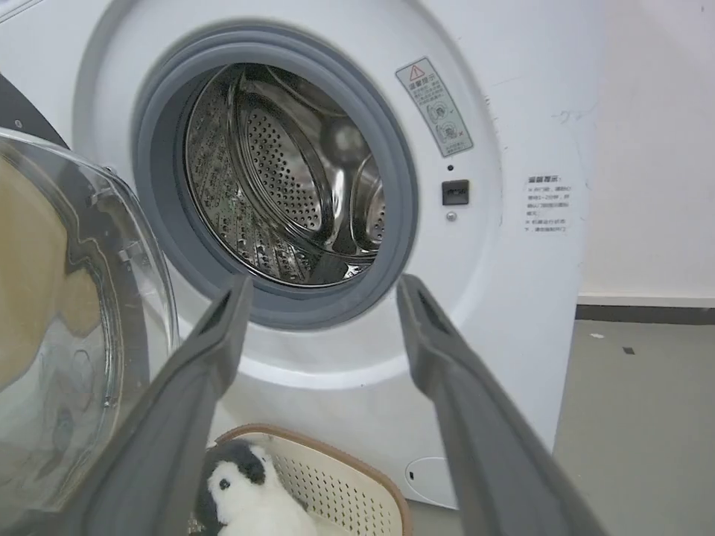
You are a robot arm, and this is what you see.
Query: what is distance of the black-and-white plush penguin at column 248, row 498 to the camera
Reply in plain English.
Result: The depth is 43.9 cm.
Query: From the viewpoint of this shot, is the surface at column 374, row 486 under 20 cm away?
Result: no
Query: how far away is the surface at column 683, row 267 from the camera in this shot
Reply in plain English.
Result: I'd estimate 79.2 cm.
